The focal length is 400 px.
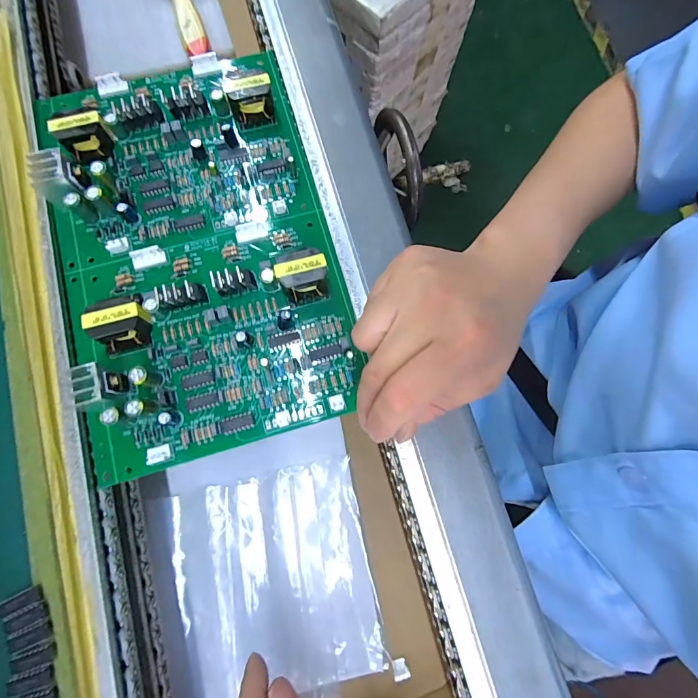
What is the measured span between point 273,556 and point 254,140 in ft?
0.988

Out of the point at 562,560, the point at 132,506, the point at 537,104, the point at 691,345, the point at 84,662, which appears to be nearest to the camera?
the point at 691,345

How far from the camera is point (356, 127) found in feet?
0.842

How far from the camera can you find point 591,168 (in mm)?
247

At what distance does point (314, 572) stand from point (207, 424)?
0.156 meters

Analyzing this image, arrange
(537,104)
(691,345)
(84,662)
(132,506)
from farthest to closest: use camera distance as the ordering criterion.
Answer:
(537,104) → (132,506) → (84,662) → (691,345)

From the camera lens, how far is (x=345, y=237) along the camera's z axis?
0.805 ft

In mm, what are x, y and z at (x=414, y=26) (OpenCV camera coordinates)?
(114, -557, 684)

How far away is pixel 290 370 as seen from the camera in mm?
236

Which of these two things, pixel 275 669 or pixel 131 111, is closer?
pixel 131 111

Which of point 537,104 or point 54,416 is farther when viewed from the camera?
point 537,104

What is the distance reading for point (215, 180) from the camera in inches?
10.10

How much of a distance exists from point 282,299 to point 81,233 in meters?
0.135

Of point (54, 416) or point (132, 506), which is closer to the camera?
point (54, 416)

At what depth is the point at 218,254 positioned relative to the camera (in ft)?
0.820

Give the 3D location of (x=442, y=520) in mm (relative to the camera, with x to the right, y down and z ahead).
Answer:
(49, 91, 209)

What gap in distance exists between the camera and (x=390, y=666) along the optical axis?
0.932 ft

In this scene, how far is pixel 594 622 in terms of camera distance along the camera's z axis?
0.298m

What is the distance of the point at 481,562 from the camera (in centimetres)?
20.6

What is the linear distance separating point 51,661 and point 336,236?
0.858 feet

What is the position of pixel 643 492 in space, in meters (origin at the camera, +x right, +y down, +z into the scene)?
(0.154, 0.075, 0.207)

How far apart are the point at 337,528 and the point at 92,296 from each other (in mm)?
237

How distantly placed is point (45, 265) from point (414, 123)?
3.340 feet
